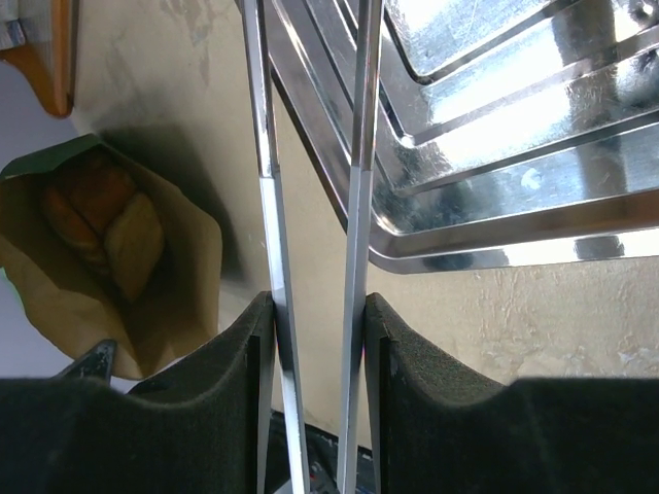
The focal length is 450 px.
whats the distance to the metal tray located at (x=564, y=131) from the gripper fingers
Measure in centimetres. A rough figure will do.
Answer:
10 cm
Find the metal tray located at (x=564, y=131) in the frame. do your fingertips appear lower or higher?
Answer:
lower
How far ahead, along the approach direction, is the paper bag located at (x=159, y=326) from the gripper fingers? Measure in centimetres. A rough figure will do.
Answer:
15 cm
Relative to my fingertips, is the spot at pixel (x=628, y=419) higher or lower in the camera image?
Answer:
lower
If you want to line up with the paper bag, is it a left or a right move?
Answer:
left
